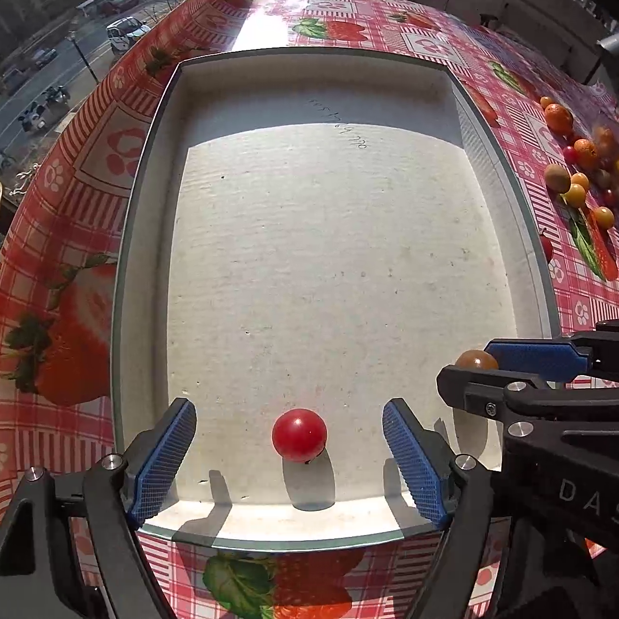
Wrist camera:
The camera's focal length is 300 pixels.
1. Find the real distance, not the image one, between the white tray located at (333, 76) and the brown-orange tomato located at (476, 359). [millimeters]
217
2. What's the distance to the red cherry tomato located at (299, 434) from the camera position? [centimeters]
11.2
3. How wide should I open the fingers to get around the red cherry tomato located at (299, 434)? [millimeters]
23
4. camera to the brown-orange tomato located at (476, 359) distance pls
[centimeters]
11.7
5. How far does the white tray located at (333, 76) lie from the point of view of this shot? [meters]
0.166
